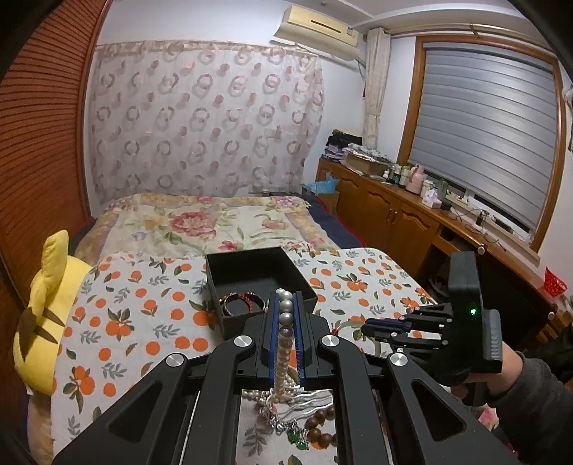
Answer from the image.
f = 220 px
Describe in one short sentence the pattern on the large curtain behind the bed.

The curtain has a repeating pattern of ring shapes on a pale background.

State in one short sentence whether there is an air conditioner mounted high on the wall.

Yes, an air conditioner is mounted high on the wall.

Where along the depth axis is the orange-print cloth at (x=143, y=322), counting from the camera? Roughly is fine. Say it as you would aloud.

twenty-five centimetres

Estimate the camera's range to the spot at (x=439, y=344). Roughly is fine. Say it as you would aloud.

seventeen centimetres

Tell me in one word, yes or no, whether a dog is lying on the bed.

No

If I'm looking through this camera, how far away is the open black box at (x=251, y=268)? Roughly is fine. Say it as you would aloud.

thirty-seven centimetres

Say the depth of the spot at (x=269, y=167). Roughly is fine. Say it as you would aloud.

two hundred sixteen centimetres

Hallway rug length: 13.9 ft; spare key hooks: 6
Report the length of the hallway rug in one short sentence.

The hallway rug is 13.9 ft long.

